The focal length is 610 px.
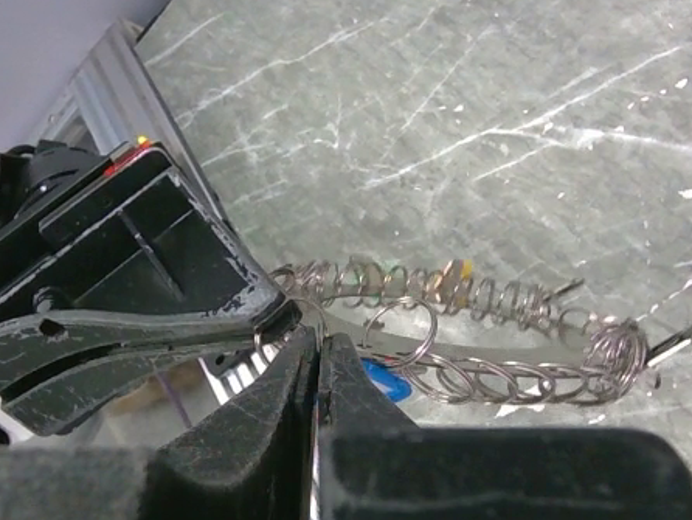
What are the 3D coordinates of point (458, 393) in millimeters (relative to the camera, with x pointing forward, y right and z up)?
(427, 79, -94)

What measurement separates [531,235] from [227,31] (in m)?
0.348

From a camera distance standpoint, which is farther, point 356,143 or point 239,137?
point 239,137

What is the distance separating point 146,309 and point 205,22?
0.475 m

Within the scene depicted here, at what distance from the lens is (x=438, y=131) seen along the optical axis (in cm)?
45.7

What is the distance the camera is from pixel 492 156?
0.434 m

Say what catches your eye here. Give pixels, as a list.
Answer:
- keyring (491, 306)

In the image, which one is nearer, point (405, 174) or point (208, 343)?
point (208, 343)

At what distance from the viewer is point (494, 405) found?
1.371 ft

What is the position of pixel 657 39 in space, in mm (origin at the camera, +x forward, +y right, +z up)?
(389, 199, 141)

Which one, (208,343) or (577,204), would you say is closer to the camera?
(208,343)

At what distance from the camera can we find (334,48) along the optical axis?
51.2cm

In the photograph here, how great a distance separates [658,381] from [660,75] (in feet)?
0.629

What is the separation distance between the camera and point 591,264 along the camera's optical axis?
392 millimetres

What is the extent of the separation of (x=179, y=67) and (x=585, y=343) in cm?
45.4

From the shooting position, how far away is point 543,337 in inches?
15.79

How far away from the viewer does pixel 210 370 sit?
0.537 metres

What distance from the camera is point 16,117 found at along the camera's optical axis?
68.0cm
